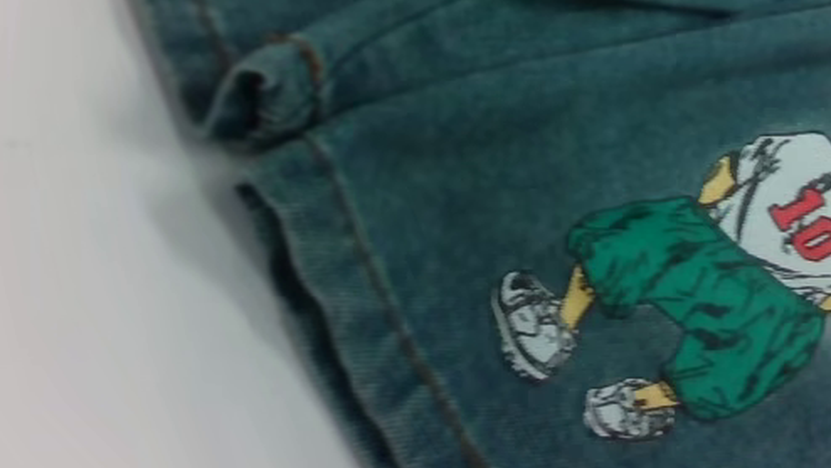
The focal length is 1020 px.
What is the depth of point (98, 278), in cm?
20.4
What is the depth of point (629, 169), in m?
0.270
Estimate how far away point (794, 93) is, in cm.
31.2
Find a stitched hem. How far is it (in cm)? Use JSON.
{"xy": [399, 389], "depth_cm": 21.4}
